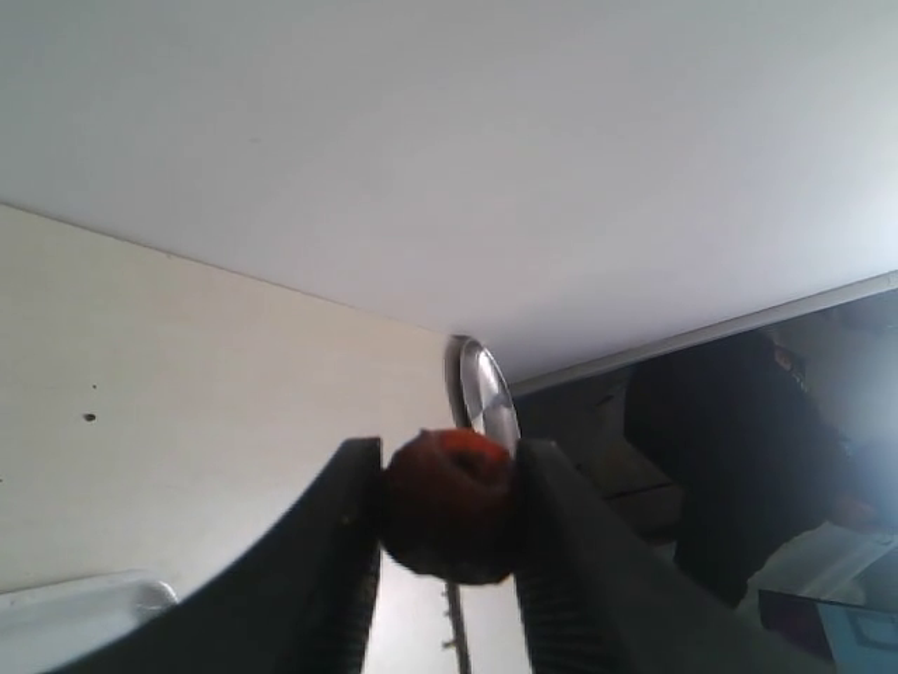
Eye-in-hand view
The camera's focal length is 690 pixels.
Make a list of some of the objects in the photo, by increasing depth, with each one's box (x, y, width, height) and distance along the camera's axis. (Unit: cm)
white tray: [0, 571, 177, 103]; 30.6 cm
round metal lid: [459, 338, 62, 114]; 96.4 cm

